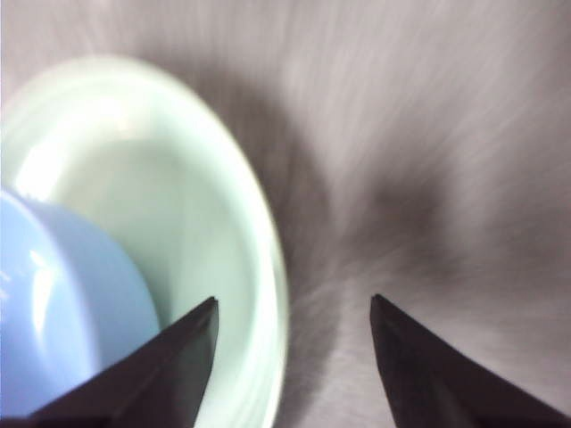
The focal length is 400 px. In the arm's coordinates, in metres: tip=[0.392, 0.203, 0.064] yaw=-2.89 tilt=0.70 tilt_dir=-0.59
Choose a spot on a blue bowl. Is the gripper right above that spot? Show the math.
Blue bowl: pixel (78, 311)
Where the gripper would land: (334, 302)
Gap right in the picture ≈ -0.060 m
Gap up in the picture ≈ -0.002 m
Picture right, in the arm's axes = (cos(yaw), sin(yaw)) = (cos(-2.89), sin(-2.89)) = (-0.969, -0.249)
Picture up, in the arm's axes = (-sin(yaw), cos(yaw)) = (0.249, -0.969)
Move = gap right × picture right + gap up × picture up = -0.060 × (-0.969, -0.249) + (-0.002) × (0.249, -0.969) = (0.058, 0.017) m
Target = tip + move = (0.392, 0.203) + (0.058, 0.017) = (0.450, 0.220) m
Length of the move = √(0.058² + 0.017²) = 0.060 m
Lined up (within 0.02 m)? 0.060 ≥ 0.02, so no
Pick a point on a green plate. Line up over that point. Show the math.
Green plate: pixel (108, 138)
Where the gripper would land: (334, 302)
Gap right in the picture ≈ -0.117 m
Gap up in the picture ≈ 0.075 m
Picture right, in the arm's axes = (cos(yaw), sin(yaw)) = (cos(-2.89), sin(-2.89)) = (-0.969, -0.249)
Picture up, in the arm's axes = (-sin(yaw), cos(yaw)) = (0.249, -0.969)
Move = gap right × picture right + gap up × picture up = -0.117 × (-0.969, -0.249) + 0.075 × (0.249, -0.969) = (0.132, -0.044) m
Target = tip + move = (0.392, 0.203) + (0.132, -0.044) = (0.524, 0.159) m
Length of the move = √(0.132² + (-0.044)²) = 0.139 m
Lined up to begin with (within 0.02 m)? 0.139 ≥ 0.02, so no
